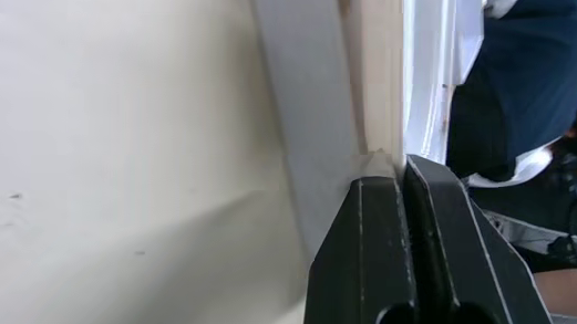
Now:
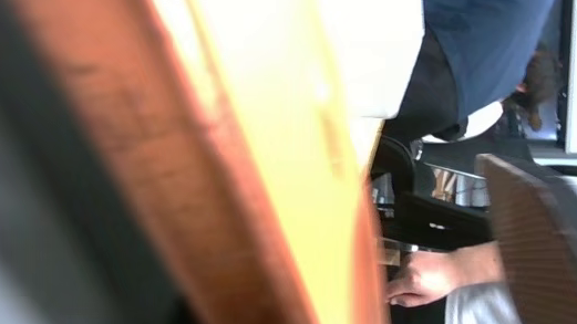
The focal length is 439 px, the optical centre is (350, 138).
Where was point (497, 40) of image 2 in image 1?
[547, 82]
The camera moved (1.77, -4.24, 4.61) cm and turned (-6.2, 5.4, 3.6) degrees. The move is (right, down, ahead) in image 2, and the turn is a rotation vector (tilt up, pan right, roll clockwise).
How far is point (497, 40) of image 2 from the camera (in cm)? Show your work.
Same point in image 1: (547, 82)
Lens distortion: small
Without the rotation = (547, 82) rotated by (6.2, -5.4, -3.6) degrees = (497, 25)
Parallax in y = 25 − 40 = -15 px
Pixels from centre = 25 − 138 = -113 px
Depth = (focal length × move down − pixels from centre × move ahead) / parallax = (439 × (-4.24) − (-113) × 4.61) / (-15) = (-1861.36 − (-520.93)) / (-15) = -1340.43 / (-15) = 89.4 cm
